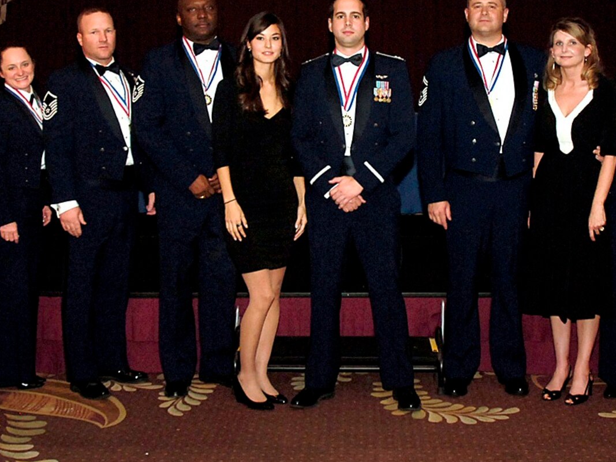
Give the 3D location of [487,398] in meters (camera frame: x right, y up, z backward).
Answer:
(0.77, -0.71, -4.05)

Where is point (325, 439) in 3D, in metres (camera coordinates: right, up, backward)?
(0.07, -0.78, -3.62)

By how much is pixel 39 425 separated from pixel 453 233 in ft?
6.03

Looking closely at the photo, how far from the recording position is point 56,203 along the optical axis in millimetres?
4023

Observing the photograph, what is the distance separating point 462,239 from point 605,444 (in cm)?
100

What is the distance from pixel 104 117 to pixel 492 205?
5.50 ft

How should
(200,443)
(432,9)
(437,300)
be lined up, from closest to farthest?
(200,443) → (437,300) → (432,9)

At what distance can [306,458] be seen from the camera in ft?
11.3

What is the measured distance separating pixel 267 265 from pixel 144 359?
109 cm

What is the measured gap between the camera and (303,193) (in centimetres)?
394

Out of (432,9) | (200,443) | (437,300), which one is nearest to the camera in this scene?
(200,443)

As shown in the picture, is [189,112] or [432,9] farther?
[432,9]

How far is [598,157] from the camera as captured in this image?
12.5 feet

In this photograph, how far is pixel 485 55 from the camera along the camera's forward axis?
12.9 feet

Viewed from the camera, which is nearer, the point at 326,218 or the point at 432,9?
the point at 326,218

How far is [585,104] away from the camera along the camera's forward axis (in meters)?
3.77

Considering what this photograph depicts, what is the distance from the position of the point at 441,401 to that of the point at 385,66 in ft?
4.69

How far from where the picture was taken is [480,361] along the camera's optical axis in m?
4.36

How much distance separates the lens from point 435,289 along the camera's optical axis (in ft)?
15.0

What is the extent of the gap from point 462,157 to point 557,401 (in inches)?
43.6

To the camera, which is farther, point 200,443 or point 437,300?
point 437,300

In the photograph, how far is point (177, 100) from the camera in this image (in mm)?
4012

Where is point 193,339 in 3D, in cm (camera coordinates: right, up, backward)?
(-50, -48, -426)
